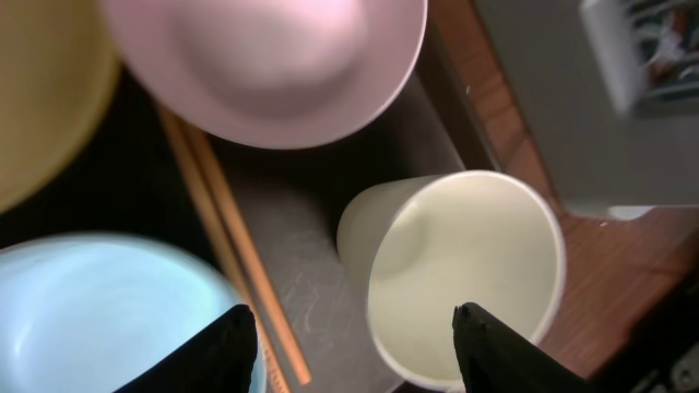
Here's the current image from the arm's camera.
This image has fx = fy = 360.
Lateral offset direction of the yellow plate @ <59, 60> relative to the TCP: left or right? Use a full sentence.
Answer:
The yellow plate @ <59, 60> is positioned to the gripper's left.
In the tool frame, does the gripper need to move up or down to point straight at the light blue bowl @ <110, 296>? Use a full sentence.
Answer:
In the gripper's own frame, the vertical direction toward the light blue bowl @ <110, 296> is down.
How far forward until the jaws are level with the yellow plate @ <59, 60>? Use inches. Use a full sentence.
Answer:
Counting only the direction the gripper points, the yellow plate @ <59, 60> is ahead of the jaw tips by 3.5 in.
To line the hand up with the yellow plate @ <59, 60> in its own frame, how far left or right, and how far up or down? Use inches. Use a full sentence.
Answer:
The alignment correction needed for the yellow plate @ <59, 60> in the gripper's own frame is 4.9 in left and 2.3 in up.
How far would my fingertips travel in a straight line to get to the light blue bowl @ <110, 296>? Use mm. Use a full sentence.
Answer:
From the fingertips, the distance to the light blue bowl @ <110, 296> comes to 129 mm.
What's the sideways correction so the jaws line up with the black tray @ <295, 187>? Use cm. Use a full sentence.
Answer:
In the left-right direction, the black tray @ <295, 187> is displaced from the claw by 2.9 cm left.
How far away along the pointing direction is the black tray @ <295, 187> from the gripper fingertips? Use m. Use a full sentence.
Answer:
The axial distance from the jaws to the black tray @ <295, 187> is 0.096 m.
